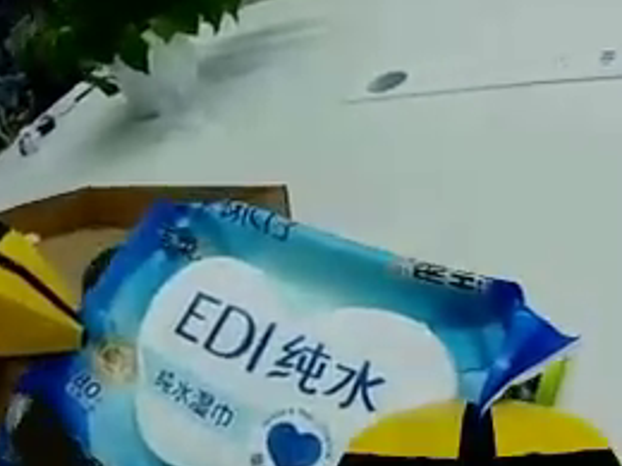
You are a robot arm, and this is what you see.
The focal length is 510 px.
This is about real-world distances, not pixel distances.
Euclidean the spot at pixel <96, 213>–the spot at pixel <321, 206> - 27 centimetres
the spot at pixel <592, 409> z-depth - 17 centimetres
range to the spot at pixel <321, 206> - 36 centimetres
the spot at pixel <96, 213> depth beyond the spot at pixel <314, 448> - 36 centimetres
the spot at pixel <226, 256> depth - 18 centimetres
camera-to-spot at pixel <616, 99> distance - 30 centimetres
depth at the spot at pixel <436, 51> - 49 centimetres
